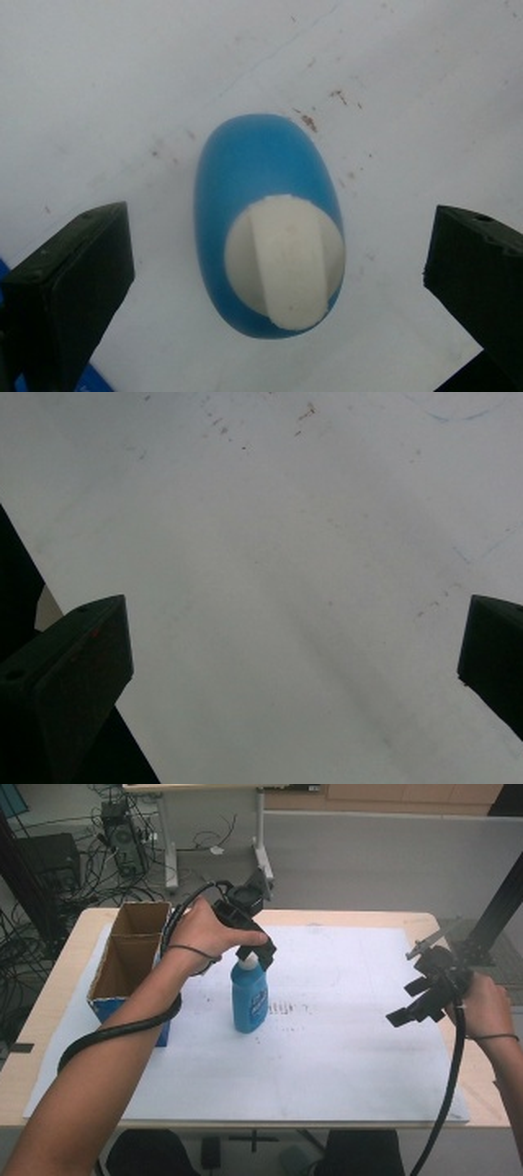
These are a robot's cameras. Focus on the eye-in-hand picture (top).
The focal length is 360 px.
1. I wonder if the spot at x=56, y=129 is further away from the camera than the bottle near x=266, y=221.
Yep
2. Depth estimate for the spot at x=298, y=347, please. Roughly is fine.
Approximately 29 cm
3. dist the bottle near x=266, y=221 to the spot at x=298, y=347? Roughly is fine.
Approximately 23 cm
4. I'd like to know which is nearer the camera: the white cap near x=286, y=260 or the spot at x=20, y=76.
The white cap near x=286, y=260
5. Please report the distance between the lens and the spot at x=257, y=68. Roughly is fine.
Approximately 29 cm
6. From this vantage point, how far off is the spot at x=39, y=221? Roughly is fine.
Approximately 27 cm
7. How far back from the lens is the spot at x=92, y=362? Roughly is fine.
Approximately 27 cm
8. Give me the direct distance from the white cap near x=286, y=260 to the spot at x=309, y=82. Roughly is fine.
Approximately 23 cm
